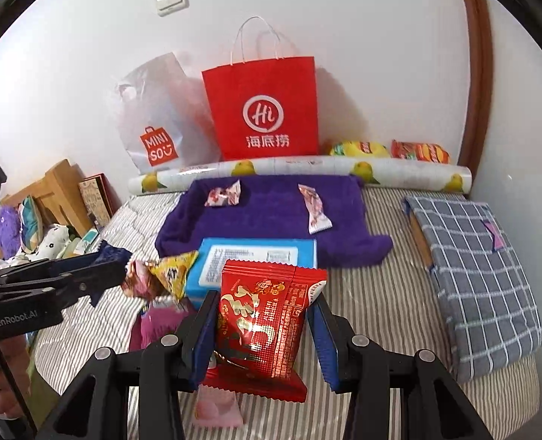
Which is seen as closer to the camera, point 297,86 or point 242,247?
point 242,247

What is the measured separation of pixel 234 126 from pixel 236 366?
0.480m

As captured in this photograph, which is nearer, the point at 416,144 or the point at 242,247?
the point at 242,247

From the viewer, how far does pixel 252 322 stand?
0.094 m

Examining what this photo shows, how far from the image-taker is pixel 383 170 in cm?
43.7

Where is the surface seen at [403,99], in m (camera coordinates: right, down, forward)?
(0.347, -0.322, 0.474)

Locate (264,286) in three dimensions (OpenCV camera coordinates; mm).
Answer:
(-3, 31, 104)

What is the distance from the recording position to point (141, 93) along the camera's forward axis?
383mm

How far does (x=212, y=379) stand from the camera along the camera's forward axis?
0.284 ft

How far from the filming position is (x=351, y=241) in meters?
0.321

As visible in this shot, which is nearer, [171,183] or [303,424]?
[303,424]

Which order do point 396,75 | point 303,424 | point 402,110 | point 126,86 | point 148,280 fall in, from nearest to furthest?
point 303,424
point 148,280
point 126,86
point 396,75
point 402,110

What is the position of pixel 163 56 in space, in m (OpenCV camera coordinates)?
(-0.225, -0.359, 0.367)

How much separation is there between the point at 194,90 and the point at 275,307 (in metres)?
0.543

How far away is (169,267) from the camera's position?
0.280 meters

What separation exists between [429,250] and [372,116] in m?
0.387

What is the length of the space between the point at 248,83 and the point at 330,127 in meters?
0.258

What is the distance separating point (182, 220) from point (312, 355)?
31.9 cm

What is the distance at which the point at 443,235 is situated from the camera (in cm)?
29.7

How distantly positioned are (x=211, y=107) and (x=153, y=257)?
333mm

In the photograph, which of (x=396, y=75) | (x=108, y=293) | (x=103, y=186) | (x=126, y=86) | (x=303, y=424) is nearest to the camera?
(x=303, y=424)

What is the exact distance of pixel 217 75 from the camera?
1.305 ft

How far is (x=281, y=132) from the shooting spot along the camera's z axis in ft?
1.548
